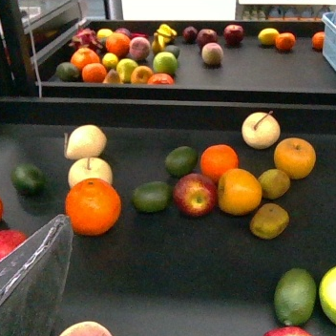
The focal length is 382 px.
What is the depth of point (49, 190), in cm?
79.1
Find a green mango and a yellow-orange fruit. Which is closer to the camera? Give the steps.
Green mango: at (295, 295), depth ≈ 52.0 cm
Yellow-orange fruit: at (238, 192), depth ≈ 69.3 cm
Compare the depths: 52.0 < 69.3
Answer: green mango
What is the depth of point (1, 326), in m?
0.069
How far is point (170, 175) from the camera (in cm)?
84.2
